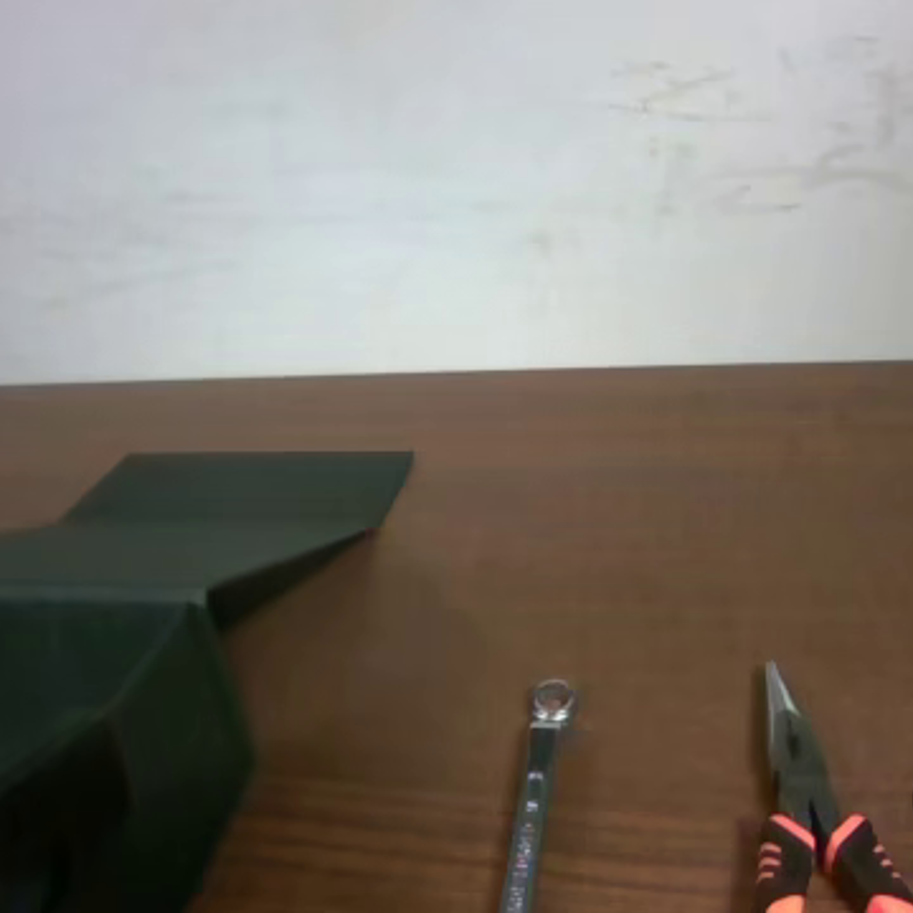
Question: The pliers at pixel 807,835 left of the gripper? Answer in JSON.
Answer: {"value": false}

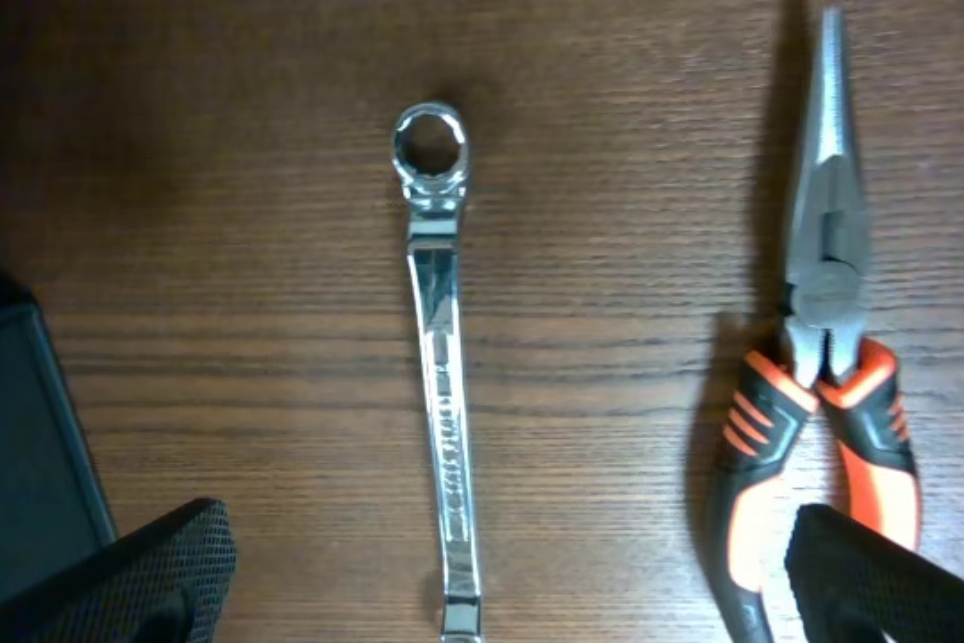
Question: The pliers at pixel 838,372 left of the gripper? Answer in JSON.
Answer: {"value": false}

